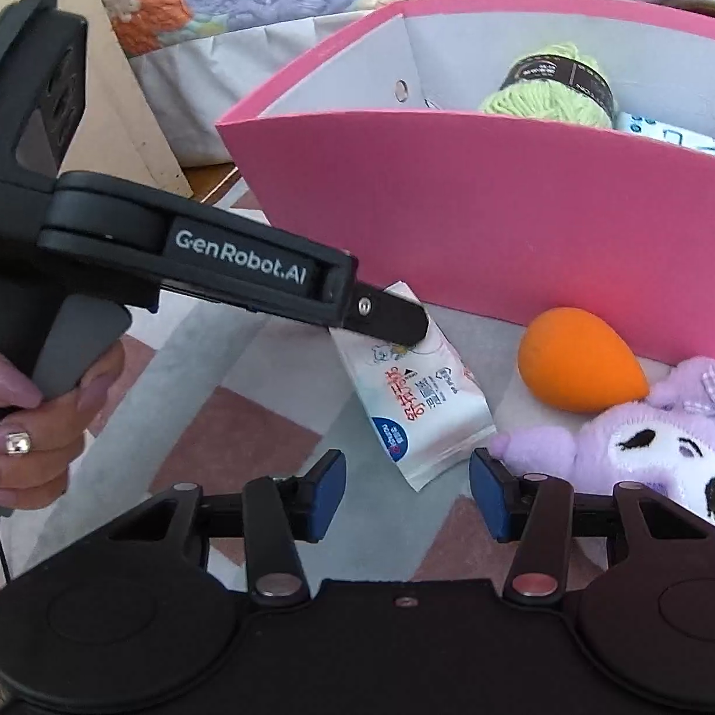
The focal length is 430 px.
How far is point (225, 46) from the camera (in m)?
0.30
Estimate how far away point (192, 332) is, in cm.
24.7
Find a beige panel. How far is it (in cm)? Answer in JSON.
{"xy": [119, 92], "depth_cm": 26.0}
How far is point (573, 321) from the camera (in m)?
0.15
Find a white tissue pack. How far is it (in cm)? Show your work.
Location: (417, 401)
Edges: (366, 414), (465, 366)
Apparent size = √((465 - 366)² + (414 - 366)²) = 110 px
Actual size ≈ 4.3 cm
Distance from the camera = focal length · actual size / apparent size = 430 · 4.3 / 110 = 16.8 cm
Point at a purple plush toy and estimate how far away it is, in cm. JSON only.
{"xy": [673, 453], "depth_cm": 11.6}
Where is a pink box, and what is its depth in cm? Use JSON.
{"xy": [586, 220], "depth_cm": 13.1}
